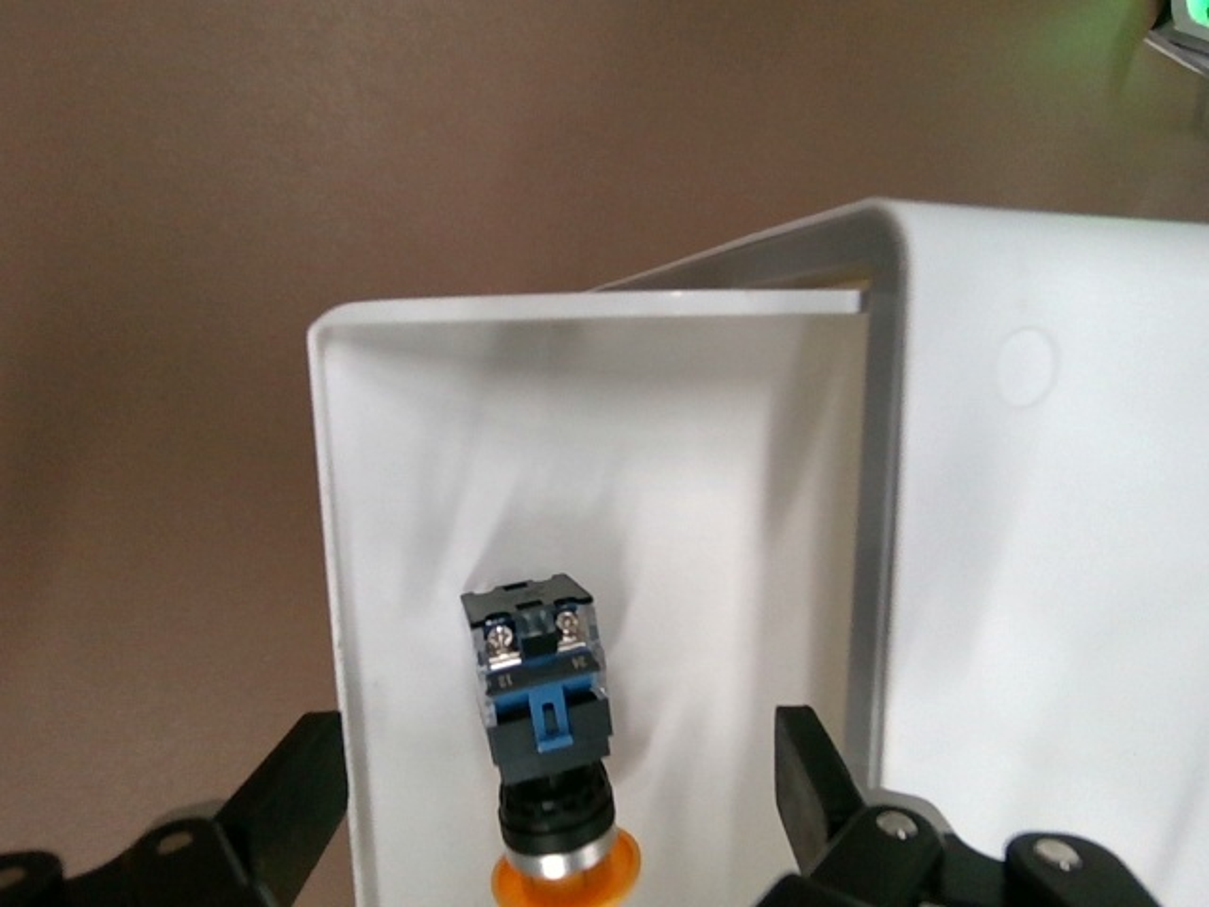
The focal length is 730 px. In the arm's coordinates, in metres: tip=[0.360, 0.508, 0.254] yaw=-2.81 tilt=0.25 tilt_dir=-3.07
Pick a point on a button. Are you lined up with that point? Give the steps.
Button: at (550, 726)
Going straight down, the gripper lands at: (555, 709)
Gap right in the picture ≈ -0.001 m
Gap up in the picture ≈ -0.005 m
Picture right, in the arm's axes = (cos(yaw), sin(yaw)) = (cos(-2.81), sin(-2.81)) = (-0.946, -0.326)
Picture up, in the arm's axes = (-sin(yaw), cos(yaw)) = (0.326, -0.946)
Move = gap right × picture right + gap up × picture up = -0.001 × (-0.946, -0.326) + (-0.005) × (0.326, -0.946) = (-0.001, 0.005) m
Goal = tip + move = (0.360, 0.508) + (-0.001, 0.005) = (0.359, 0.513) m
Length of the move = √((-0.001)² + 0.005²) = 0.005 m
Lined up (within 0.02 m)? 0.005 < 0.02, so yes
